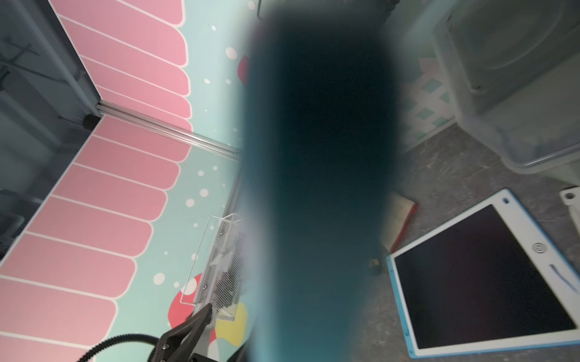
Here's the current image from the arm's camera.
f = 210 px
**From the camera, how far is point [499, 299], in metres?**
0.325 m

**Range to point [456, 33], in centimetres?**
27.5 cm

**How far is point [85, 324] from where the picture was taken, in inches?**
22.2 in

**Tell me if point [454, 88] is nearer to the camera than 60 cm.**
yep

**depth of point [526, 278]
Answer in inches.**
12.0 in

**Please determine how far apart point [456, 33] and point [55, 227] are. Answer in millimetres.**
1026 mm

